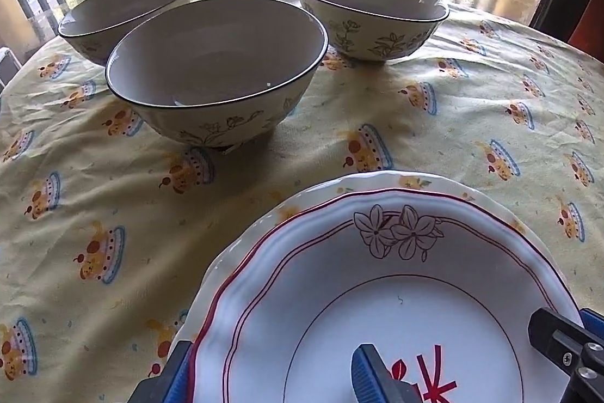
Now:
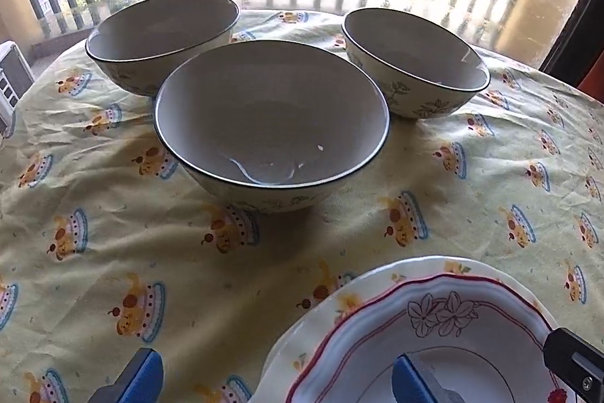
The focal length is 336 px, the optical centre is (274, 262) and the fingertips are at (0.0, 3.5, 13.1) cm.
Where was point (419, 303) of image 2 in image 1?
[368, 214]
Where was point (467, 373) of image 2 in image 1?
[445, 304]
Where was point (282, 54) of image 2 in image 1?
[228, 7]
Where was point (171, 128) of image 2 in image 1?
[124, 78]
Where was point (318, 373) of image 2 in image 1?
[248, 276]
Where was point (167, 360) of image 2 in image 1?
[122, 298]
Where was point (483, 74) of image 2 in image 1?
[441, 10]
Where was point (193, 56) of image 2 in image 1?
[149, 19]
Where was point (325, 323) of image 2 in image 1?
[263, 236]
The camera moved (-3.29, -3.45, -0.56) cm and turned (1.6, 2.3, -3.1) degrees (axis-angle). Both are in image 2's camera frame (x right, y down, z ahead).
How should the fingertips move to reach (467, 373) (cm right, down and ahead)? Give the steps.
Match in image 1: (445, 304)
Lens distortion: too large to triangulate
Depth ~ 15.3 cm
Right of the camera ~ 10.5 cm
Down from the camera ~ 6.0 cm
From the fingertips = (right, down, depth) - fingertips = (10.5, 6.0, 15.3) - (0.0, 3.5, 13.1) = (10.5, 2.5, 2.2) cm
Is that point where the fingertips would close? no
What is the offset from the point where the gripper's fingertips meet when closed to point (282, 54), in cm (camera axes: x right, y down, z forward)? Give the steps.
Match in image 1: (228, 7)
Lens distortion: too large to triangulate
Depth ~ 18.9 cm
Right of the camera ~ 0.5 cm
Down from the camera ~ -13.6 cm
From the fingertips = (right, down, depth) - fingertips = (0.5, -13.6, 18.9) - (0.0, 3.5, 13.1) = (0.5, -17.1, 5.8) cm
Is that point where the fingertips would close? no
